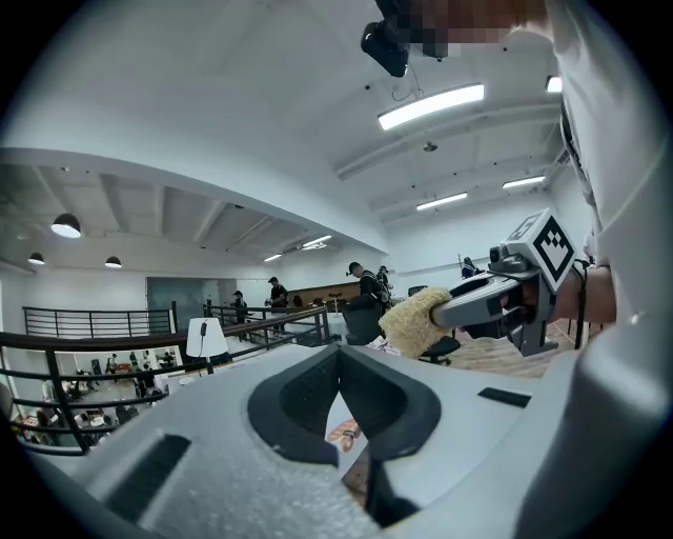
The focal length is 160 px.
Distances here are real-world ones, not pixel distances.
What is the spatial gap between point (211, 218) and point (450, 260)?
6674mm

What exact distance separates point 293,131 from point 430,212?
4192mm

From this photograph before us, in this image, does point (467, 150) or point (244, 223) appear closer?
point (467, 150)

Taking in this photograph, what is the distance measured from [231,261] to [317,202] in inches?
197.02

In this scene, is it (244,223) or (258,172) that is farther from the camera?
(244,223)

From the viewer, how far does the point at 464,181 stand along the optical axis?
3.167 meters

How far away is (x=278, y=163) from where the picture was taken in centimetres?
173.3

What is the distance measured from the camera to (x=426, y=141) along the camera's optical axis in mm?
2041

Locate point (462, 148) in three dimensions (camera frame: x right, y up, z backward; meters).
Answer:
(2.567, 2.457, -2.306)

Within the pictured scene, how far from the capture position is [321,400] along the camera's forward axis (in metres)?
0.084

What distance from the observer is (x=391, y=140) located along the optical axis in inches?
92.67

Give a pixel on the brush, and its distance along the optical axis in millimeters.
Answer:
(413, 321), 164 millimeters

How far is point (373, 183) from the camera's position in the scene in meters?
3.508

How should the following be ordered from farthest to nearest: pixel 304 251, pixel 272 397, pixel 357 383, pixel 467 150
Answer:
pixel 304 251, pixel 467 150, pixel 357 383, pixel 272 397

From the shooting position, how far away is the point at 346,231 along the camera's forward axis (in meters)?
2.887

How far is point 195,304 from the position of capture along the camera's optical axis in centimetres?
422.3

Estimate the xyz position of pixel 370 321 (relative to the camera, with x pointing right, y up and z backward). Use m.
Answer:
(0.423, -0.680, -1.941)

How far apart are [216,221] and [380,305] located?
15.731ft
